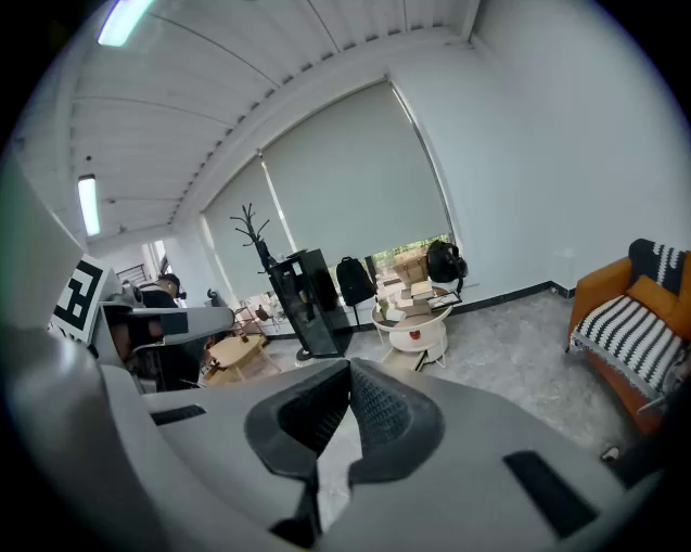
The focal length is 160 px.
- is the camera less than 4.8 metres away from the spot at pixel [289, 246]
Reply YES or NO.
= YES
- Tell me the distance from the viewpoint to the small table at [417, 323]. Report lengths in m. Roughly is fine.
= 1.0
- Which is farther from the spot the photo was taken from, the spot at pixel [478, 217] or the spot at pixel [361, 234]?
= spot at pixel [361, 234]
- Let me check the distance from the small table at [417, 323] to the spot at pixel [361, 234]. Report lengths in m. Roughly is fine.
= 1.2
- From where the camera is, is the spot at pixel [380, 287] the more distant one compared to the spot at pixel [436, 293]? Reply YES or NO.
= YES
